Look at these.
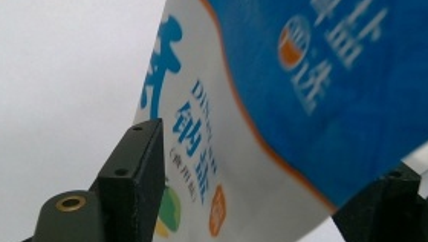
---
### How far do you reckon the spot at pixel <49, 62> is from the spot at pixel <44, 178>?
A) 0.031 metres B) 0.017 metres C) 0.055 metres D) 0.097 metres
D

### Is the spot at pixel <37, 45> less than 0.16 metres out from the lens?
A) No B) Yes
A

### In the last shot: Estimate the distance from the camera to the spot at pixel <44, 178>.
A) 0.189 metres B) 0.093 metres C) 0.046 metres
A

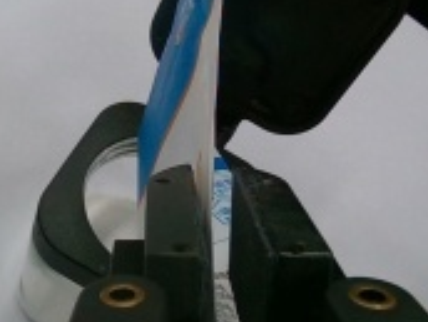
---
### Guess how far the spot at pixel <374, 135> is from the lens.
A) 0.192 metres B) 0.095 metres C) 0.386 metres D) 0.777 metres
C

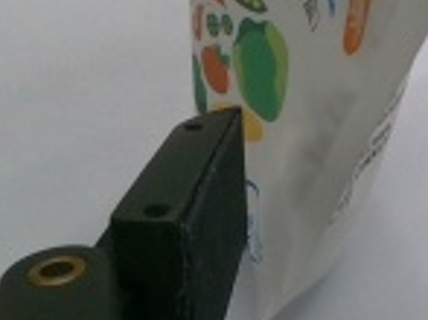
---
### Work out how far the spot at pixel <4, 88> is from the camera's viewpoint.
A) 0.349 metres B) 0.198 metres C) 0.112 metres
B

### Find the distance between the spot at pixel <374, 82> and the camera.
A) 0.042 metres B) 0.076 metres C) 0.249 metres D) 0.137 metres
B

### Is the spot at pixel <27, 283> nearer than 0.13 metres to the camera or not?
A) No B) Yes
B

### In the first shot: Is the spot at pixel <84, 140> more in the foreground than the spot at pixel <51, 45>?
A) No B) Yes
B

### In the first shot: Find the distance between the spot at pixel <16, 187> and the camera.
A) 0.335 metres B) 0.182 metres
B

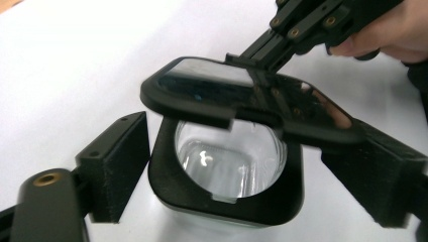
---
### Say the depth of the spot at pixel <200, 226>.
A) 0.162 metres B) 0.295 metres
A

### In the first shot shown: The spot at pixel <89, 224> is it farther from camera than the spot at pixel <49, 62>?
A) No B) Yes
A

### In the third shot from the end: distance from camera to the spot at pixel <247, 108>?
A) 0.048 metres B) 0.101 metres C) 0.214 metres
C

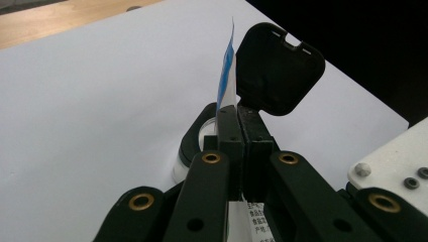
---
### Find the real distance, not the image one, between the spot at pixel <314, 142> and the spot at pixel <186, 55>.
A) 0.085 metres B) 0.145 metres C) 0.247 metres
C

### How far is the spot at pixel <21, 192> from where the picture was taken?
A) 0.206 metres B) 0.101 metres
A

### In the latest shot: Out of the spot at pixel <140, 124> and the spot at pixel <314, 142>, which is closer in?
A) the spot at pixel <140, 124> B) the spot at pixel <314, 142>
A

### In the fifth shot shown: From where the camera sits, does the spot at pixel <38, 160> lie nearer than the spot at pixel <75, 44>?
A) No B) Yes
B

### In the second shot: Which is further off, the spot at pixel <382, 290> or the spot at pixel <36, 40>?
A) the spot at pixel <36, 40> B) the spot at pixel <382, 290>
A

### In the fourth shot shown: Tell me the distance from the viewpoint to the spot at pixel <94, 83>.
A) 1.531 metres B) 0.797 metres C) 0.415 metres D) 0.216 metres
D

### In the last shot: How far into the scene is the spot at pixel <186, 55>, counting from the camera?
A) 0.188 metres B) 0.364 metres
B

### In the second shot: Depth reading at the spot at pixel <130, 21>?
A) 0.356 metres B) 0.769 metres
A

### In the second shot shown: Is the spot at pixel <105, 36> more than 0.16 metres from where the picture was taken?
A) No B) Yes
B

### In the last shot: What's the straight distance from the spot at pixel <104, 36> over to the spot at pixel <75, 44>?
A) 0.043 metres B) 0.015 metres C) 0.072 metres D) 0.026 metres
A

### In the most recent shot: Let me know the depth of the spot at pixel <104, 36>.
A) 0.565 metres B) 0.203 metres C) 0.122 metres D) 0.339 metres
D

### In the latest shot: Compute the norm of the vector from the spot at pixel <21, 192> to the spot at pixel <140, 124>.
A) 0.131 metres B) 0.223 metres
A

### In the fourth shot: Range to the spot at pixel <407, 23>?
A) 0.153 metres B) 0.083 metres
A

